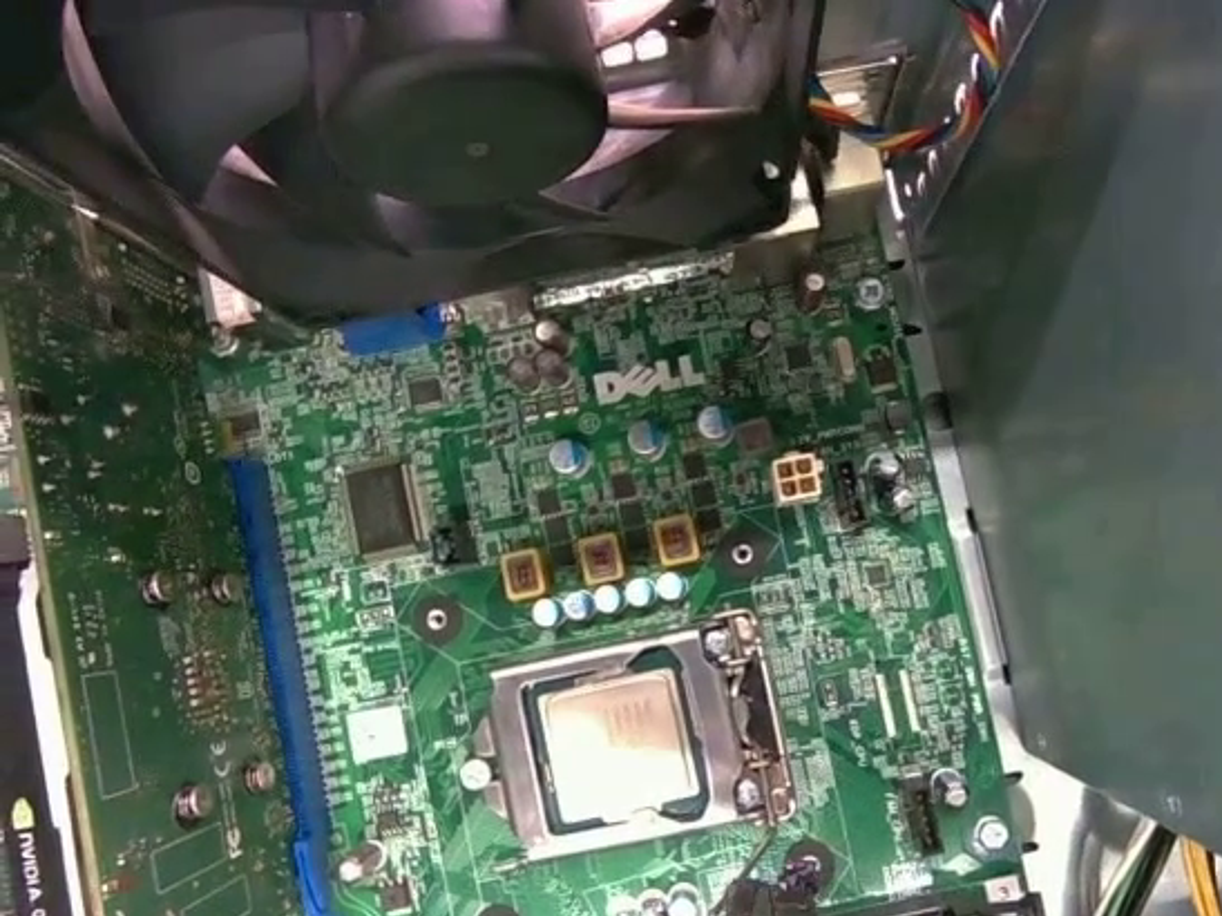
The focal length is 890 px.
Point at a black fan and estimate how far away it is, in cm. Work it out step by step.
Location: (354, 155)
Endpoints: (43, 157), (796, 157)
Apparent span = 796 − 43 = 753 px
Physical span ≈ 10.2 cm
Depth = focal length × physical span / apparent span = 890 × 10.2 / 753 = 12.1 cm
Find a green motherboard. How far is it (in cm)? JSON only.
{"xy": [608, 586], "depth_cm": 20.6}
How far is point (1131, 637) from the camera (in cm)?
14.6
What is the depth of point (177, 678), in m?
0.168
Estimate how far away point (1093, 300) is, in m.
0.134
